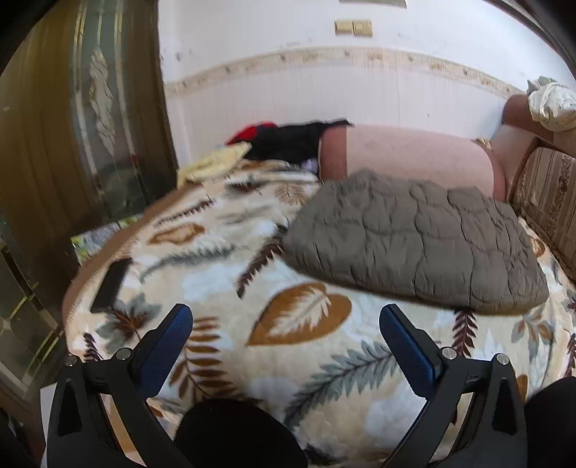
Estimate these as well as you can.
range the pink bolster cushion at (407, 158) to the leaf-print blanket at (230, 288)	708mm.
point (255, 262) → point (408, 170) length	627mm.
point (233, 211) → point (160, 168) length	765mm.
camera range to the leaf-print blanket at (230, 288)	349mm.
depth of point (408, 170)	669mm.
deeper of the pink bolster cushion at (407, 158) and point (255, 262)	The pink bolster cushion at (407, 158).
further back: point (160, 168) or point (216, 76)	Point (160, 168).
